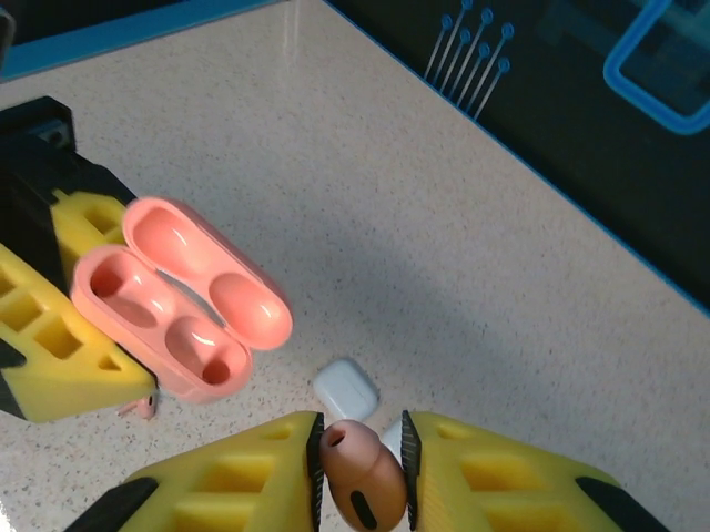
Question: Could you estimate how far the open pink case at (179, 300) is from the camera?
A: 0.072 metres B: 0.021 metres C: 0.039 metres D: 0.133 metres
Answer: D

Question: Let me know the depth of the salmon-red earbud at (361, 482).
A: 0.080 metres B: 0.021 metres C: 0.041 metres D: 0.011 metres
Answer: A

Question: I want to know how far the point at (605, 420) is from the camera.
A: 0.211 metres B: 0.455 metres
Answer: B

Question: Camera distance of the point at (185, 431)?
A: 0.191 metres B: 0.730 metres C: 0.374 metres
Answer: C

